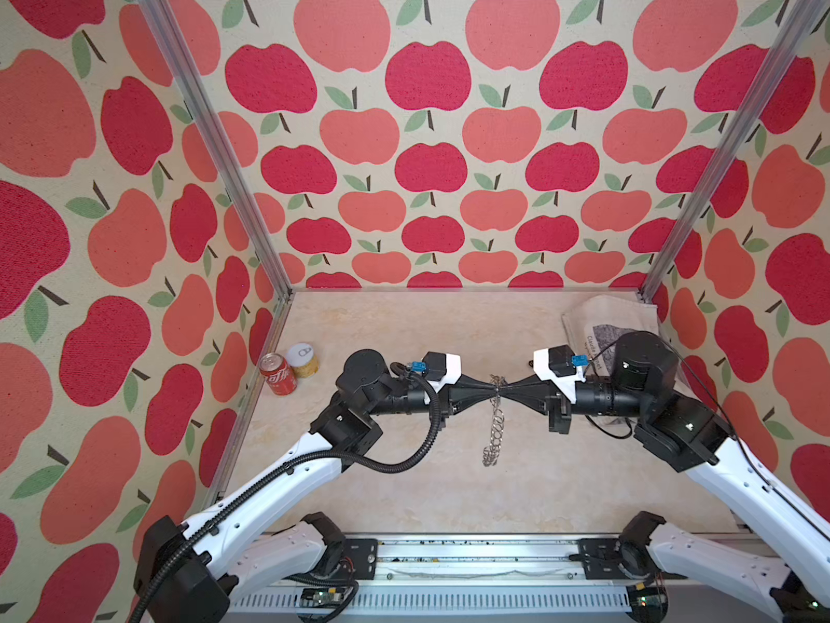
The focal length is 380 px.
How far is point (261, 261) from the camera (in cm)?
116.2
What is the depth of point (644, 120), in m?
0.887
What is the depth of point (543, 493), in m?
0.834
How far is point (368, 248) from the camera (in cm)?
116.8
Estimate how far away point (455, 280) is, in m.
1.266
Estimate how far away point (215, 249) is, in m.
0.913
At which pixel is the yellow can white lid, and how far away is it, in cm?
(301, 356), 101.2 cm
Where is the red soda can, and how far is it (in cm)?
(280, 377), 93.1 cm
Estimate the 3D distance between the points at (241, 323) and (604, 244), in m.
1.071
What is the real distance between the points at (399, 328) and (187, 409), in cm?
56.1
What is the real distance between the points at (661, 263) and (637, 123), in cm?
44.1
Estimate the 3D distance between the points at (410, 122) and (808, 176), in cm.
81.4
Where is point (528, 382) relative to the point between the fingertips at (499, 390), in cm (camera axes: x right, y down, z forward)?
3.7, -1.6, -2.7
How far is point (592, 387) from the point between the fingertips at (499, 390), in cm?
13.2
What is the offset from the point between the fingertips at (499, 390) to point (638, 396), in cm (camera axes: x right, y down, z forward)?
17.5, -0.4, -7.0
